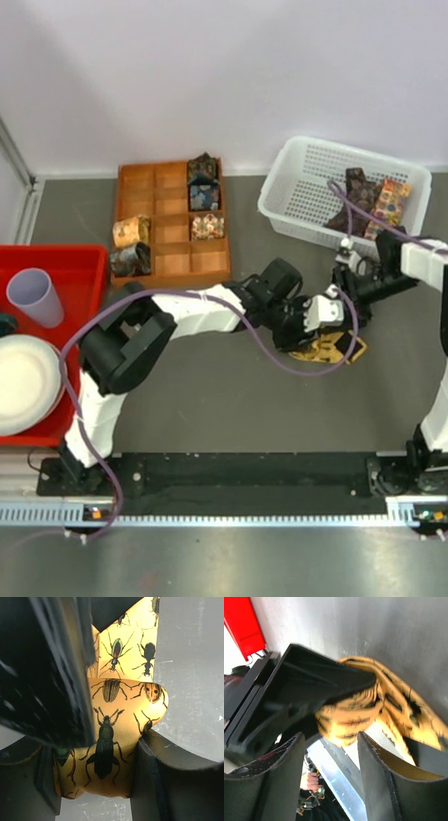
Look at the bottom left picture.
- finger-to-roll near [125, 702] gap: 2 inches.
